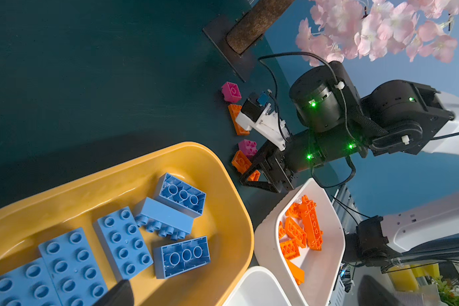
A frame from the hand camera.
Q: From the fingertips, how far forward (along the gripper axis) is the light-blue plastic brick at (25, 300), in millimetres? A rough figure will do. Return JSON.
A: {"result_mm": 45}
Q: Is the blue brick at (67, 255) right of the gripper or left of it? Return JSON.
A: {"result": "left"}
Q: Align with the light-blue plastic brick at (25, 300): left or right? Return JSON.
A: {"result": "left"}
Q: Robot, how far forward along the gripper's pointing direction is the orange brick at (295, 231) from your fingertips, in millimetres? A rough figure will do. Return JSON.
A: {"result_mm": 287}
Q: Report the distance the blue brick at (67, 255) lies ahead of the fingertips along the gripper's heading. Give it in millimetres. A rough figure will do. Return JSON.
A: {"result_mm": 77}
